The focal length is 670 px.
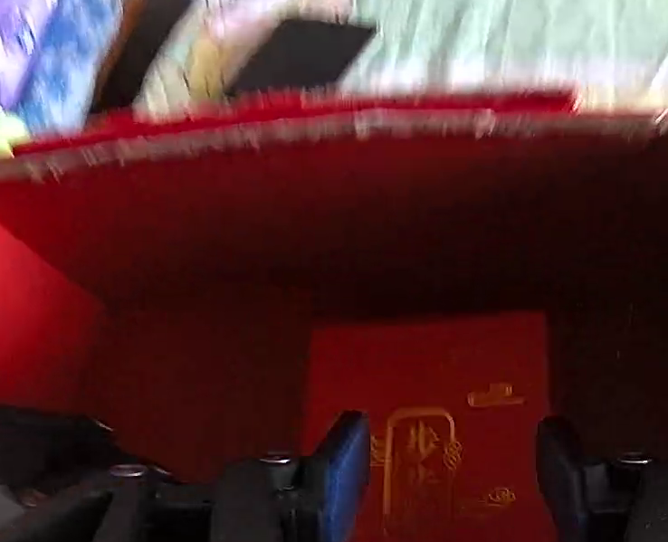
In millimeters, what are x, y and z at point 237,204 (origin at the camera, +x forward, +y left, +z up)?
(195, 28, 19)

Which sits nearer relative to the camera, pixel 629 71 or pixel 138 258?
pixel 138 258

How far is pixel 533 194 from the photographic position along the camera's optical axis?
0.156m

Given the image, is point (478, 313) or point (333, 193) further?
point (478, 313)

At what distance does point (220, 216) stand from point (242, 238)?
0.044 feet

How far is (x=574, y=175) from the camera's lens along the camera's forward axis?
14.5 cm

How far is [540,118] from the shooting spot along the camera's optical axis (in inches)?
5.40

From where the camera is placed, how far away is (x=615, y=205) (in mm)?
151

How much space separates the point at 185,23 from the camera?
43.4cm

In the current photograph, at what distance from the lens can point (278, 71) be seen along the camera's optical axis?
0.352m

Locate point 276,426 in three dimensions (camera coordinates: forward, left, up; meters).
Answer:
(0.262, 0.024, -0.061)

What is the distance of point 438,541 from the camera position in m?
0.164

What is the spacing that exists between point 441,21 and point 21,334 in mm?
264

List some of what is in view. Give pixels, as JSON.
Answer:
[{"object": "small red gift box", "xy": [429, 398]}]

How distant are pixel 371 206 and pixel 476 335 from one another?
0.194 ft

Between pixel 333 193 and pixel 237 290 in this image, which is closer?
pixel 333 193

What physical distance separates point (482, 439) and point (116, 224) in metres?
0.142

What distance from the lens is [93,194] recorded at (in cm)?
21.1
